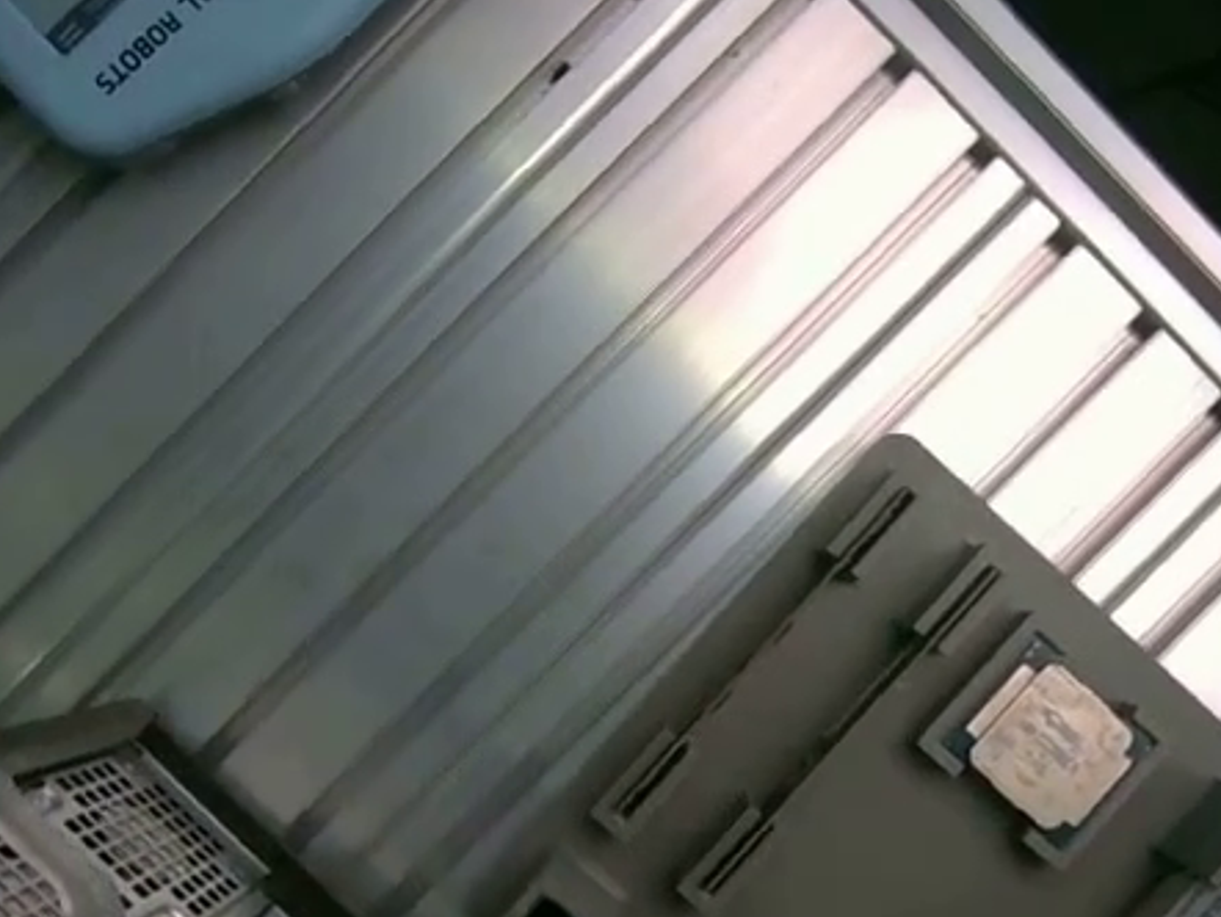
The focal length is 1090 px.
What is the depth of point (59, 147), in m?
0.35
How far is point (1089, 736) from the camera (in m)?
0.35
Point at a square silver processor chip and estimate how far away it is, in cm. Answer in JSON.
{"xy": [1051, 749], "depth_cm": 35.0}
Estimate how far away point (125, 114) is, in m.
0.32
